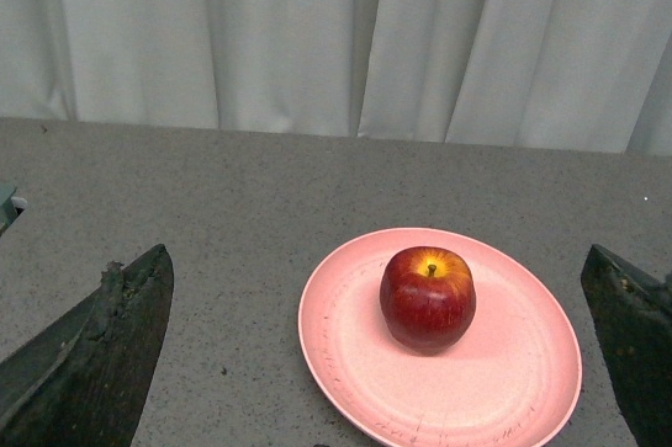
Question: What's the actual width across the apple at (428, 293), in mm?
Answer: 72 millimetres.

